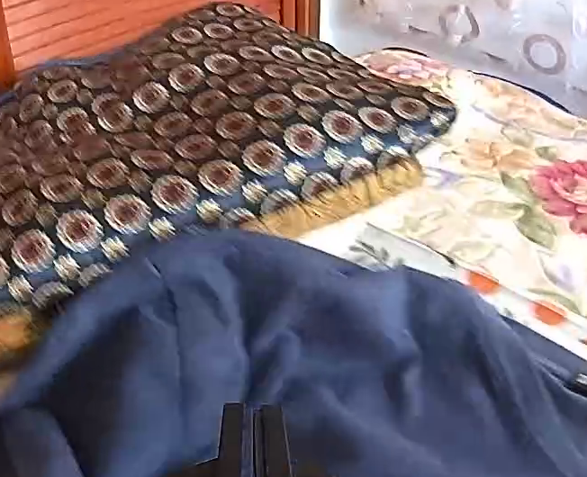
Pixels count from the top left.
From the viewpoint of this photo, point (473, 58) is 1.877 metres away.
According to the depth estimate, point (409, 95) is 0.241 metres from the camera.
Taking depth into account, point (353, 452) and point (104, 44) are 0.795 metres apart.
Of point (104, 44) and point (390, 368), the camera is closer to point (390, 368).
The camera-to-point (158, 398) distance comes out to 0.173 metres.
